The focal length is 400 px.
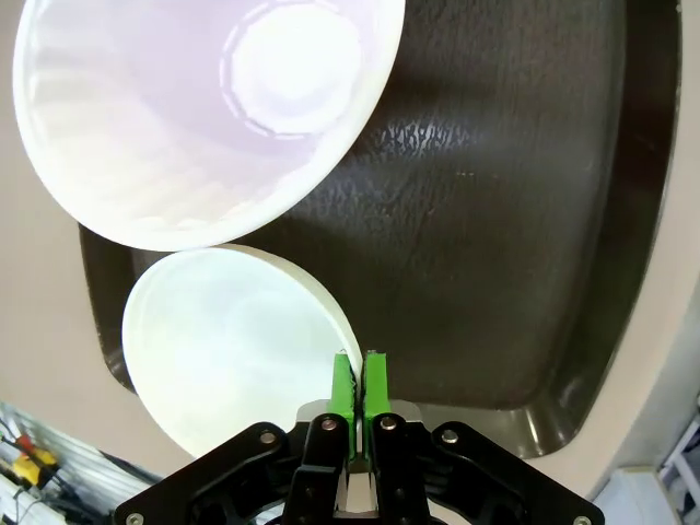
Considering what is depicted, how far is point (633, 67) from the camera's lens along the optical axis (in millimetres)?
135

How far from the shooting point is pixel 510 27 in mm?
141

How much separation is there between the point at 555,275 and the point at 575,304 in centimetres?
2.3

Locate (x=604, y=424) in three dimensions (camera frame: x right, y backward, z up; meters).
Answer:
(0.173, -0.219, -0.105)

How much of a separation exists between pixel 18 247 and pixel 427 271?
0.292 metres

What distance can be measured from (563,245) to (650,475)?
6.580ft

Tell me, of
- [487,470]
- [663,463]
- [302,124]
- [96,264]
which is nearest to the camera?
[487,470]

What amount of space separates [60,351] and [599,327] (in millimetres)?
371

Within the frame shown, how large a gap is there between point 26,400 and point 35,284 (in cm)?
16.8

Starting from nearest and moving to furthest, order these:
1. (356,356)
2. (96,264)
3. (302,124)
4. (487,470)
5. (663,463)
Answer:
(487,470)
(356,356)
(302,124)
(96,264)
(663,463)

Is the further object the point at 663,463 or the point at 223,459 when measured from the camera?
the point at 663,463

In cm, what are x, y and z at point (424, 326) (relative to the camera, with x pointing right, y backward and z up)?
(3.8, -20.0, -2.8)

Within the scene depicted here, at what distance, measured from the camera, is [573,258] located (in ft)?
0.579

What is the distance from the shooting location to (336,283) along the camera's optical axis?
0.197 metres

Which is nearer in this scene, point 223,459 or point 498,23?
point 223,459

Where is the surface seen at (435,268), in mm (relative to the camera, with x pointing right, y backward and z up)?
(41, -188, 1)

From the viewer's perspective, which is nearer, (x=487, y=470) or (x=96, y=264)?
(x=487, y=470)

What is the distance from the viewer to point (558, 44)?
14.0 cm

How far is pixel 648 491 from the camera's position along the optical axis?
4.065ft

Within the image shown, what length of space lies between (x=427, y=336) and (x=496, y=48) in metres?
0.144

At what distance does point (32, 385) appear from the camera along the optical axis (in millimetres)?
283

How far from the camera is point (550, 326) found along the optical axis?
0.192 meters

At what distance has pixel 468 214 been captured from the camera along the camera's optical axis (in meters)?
0.176
